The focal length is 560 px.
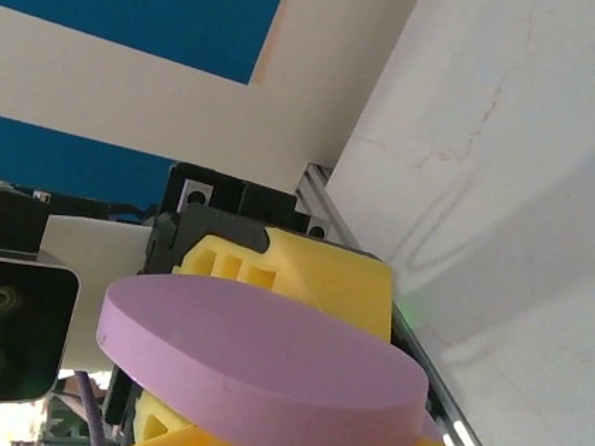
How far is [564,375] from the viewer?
37.4 centimetres

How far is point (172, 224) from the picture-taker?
16.3cm

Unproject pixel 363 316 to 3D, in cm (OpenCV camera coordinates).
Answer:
(1.5, 2.1, 12.5)

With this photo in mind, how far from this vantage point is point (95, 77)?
0.639 metres

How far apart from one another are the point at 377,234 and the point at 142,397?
470 millimetres

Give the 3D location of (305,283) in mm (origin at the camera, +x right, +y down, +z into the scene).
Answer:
(2, 13, 120)

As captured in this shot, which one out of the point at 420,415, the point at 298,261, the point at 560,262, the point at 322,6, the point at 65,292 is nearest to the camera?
the point at 420,415

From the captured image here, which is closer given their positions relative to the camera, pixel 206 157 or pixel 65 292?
pixel 65 292

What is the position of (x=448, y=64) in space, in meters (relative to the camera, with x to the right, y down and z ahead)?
(0.149, -0.156, 0.555)

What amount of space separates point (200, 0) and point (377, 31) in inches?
8.73

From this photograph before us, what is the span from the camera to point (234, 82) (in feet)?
2.250

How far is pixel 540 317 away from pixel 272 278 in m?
0.332

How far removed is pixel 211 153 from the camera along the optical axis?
732 mm

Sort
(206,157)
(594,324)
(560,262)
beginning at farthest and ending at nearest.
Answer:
(206,157), (560,262), (594,324)

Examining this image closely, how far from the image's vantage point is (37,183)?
69.0 cm

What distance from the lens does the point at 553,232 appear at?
0.406m

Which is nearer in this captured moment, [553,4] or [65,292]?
[65,292]

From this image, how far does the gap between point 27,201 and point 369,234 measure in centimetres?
48.8

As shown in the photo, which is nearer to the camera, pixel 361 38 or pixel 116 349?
pixel 116 349

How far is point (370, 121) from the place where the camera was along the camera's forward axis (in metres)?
0.663

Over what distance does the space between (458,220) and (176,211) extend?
37.6cm

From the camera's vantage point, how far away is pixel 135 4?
0.607 meters

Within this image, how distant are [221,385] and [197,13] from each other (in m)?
0.626
